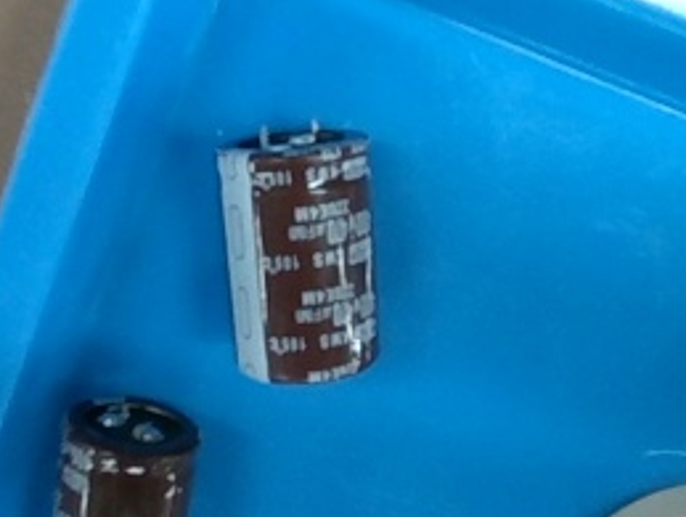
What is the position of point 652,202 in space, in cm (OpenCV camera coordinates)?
(6.4, -1.1, 23.2)

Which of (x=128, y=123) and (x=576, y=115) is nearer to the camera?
(x=128, y=123)

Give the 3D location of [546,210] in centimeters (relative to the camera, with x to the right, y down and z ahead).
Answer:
(4.2, -1.0, 23.0)

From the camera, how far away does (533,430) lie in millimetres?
243

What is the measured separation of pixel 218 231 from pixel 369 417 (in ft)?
0.18

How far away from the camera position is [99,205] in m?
0.20

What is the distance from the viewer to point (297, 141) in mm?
208

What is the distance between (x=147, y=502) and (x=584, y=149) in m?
0.12

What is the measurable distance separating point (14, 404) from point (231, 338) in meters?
0.05

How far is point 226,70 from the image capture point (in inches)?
8.37

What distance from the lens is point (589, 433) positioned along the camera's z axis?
9.65 inches

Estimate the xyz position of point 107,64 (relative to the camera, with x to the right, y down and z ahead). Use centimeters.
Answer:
(-4.2, -3.4, 18.0)

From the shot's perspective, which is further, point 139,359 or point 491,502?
point 491,502

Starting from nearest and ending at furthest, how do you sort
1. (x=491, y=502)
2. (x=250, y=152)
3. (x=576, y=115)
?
1. (x=250, y=152)
2. (x=576, y=115)
3. (x=491, y=502)

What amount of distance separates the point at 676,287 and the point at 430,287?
0.05 meters

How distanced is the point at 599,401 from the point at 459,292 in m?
0.04

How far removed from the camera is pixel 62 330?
0.21m

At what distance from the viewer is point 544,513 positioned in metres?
0.25

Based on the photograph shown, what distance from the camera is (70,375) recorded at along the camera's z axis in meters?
0.22

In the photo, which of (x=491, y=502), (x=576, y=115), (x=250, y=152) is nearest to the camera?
(x=250, y=152)

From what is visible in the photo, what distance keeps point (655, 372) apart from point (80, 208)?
0.13 m

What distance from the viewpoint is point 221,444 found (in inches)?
9.25
